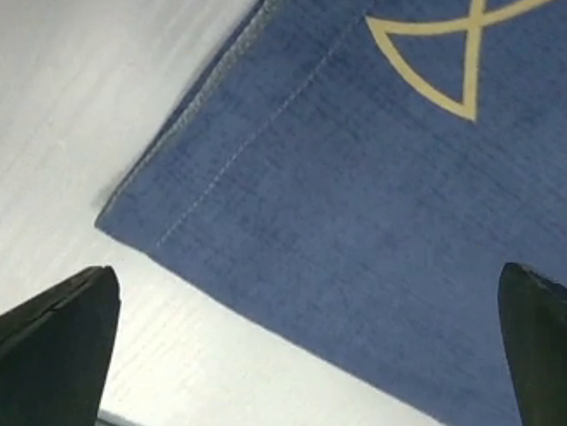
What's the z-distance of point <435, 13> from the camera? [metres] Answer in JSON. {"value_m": 0.192}
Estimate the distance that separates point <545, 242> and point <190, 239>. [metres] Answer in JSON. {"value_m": 0.126}
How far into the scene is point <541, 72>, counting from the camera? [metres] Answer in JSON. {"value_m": 0.204}
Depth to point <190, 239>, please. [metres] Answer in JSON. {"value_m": 0.232}
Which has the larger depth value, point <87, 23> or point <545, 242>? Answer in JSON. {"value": "point <545, 242>"}
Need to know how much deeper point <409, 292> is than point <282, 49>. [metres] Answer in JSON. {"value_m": 0.055}
